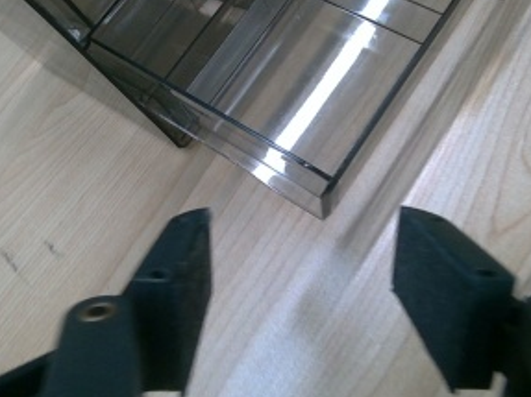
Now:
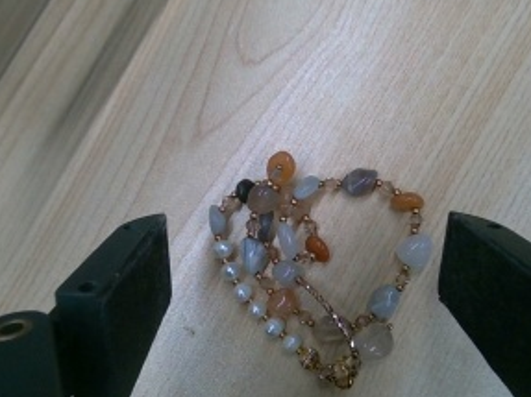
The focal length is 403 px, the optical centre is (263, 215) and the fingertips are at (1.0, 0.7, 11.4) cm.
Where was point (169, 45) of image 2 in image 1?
[457, 156]
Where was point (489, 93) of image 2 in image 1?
out of view
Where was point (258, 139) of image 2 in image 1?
out of view
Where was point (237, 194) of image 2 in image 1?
out of view
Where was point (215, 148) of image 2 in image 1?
[513, 244]
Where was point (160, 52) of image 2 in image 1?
[449, 162]
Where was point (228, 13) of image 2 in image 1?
[511, 133]
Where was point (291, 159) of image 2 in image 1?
out of view
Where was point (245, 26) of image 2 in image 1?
[529, 143]
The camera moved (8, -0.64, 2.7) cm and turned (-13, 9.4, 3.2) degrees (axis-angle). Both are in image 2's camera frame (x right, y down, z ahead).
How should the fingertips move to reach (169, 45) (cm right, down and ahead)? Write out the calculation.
Match in image 1: (457, 156)
Lens distortion: small
Without the rotation = (457, 156) rotated by (13, -9.4, -3.2) degrees = (384, 55)
Parallax in x = 384 − 169 = 215 px
Pixels from centre = 384 − 263 = 121 px
Depth = (focal length × move right − pixels from centre × move ahead) / parallax = (403 × 8 − 121 × 2.7) / 215 = (3224 − 326.7) / 215 = 2897.3 / 215 = 13.5 cm
Right of the camera = (x − centre x) × depth / focal length = (169 − 263) × 13.5 / 403 = -3.1 cm
Down from the camera = (y − centre y) × depth / focal length = (45 − 215) × 13.5 / 403 = -5.7 cm
Offset = (right, down, depth) − fingertips = (-3.1, -5.7, 13.5) − (1.0, 0.7, 11.4) = (-4.1, -6.4, 2.1) cm
If I closed now, would that point be between the fingertips? no
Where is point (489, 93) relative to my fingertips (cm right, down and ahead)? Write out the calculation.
Match in image 1: out of view, so can't triangulate
Depth ≈ 11.9 cm
Right of the camera = (x − centre x) × depth / focal length = (489 − 263) × 11.9 / 403 = 6.7 cm
Down from the camera = (y − centre y) × depth / focal length = (93 − 215) × 11.9 / 403 = -3.6 cm
Offset = (right, down, depth) − fingertips = (6.7, -3.6, 11.9) − (1.0, 0.7, 11.4) = (5.7, -4.3, 0.5) cm
If I closed now, would that point be between the fingertips? no
